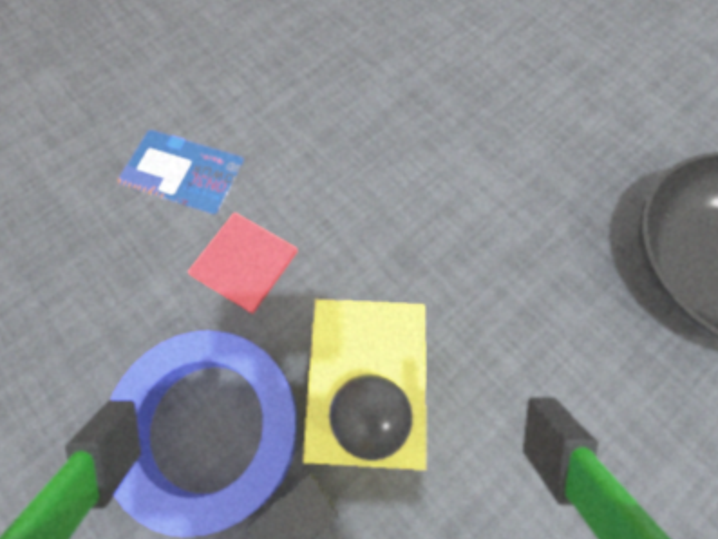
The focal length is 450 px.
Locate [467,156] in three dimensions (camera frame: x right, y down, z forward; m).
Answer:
(0.085, -0.089, 0.360)

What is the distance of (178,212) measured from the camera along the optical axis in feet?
1.09

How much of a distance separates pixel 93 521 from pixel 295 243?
214mm

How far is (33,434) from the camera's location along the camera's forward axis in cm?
27.2

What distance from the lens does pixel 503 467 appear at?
277mm

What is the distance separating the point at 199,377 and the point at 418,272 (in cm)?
16.6

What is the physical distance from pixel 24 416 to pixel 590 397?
1.191 ft

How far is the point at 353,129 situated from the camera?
1.202ft

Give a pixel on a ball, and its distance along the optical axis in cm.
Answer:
(371, 416), 19.3 cm

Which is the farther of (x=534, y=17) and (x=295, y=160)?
(x=534, y=17)

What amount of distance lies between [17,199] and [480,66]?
0.39 meters

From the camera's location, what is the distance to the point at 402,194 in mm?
345

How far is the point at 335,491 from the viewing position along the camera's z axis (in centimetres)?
26.8

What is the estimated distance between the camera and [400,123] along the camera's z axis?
37.0 cm

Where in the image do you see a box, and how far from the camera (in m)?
[359,349], 0.243 m

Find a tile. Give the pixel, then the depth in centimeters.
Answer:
(243,263), 31.4 centimeters

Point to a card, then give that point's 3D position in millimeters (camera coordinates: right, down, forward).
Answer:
[181,170], at (-140, -78, 346)

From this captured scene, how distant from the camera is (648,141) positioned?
37.0 centimetres

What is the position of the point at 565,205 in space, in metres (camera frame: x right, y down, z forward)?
(0.154, -0.048, 0.347)
